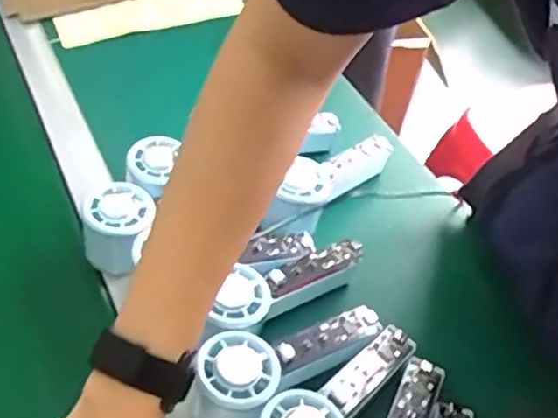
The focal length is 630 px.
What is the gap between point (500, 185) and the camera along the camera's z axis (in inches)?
18.66

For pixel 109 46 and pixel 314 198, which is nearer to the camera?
pixel 314 198

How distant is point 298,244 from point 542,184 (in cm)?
18.8

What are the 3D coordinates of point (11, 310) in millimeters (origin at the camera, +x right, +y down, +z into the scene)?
(-463, 177, 1046)

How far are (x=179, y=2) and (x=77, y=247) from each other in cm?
50.4

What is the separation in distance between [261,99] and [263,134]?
0.018m

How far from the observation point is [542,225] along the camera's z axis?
0.426 m

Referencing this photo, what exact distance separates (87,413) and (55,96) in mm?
656

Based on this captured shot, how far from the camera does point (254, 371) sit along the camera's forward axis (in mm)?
412

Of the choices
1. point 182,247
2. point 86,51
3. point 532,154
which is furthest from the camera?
point 86,51

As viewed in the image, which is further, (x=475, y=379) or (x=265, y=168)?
(x=475, y=379)

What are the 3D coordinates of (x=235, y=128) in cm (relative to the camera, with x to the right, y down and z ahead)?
(-2.3, -4.2, 33.0)

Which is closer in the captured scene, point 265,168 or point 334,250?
point 265,168

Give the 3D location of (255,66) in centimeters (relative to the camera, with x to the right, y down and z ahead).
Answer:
(-1.2, -7.5, 32.7)

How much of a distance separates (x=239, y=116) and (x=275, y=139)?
2.4 cm

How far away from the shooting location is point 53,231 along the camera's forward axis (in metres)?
1.047

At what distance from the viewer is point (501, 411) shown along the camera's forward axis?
1.367ft

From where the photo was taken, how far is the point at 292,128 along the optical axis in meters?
0.342

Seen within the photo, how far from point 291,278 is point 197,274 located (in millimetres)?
166

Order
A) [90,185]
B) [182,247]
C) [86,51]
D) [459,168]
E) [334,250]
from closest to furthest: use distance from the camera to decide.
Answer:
[182,247] < [334,250] < [86,51] < [90,185] < [459,168]

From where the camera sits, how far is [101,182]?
1.025 metres

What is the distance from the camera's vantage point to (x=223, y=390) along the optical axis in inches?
15.75

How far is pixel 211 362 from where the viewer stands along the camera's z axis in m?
0.411
